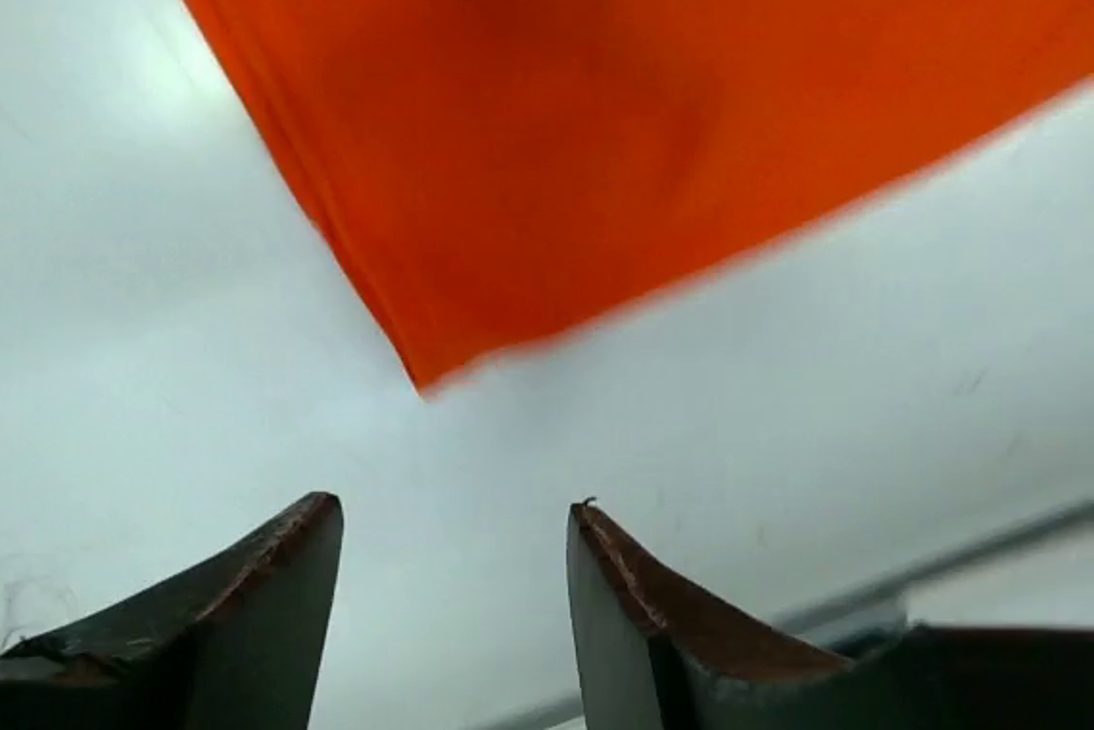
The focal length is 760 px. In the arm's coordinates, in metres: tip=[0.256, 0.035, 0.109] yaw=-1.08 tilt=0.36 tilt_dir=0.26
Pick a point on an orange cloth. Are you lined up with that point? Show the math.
Orange cloth: at (521, 146)
Where the gripper would land: (436, 330)
Gap right in the image: about 0.023 m
Gap up in the image: about 0.054 m
Image right, in the arm's axes = (cos(yaw), sin(yaw)) = (cos(-1.08), sin(-1.08)) = (0.471, -0.882)
Image up, in the arm's axes = (-sin(yaw), cos(yaw)) = (0.882, 0.471)
Move = gap right * image right + gap up * image up = 0.023 * (0.471, -0.882) + 0.054 * (0.882, 0.471) = (0.058, 0.005) m
Target = tip + move = (0.256, 0.035) + (0.058, 0.005) = (0.314, 0.040) m
Distance to move = sqrt(0.058^2 + 0.005^2) = 0.058 m
Lined up (within 0.02 m)? 0.058 >= 0.02, so no
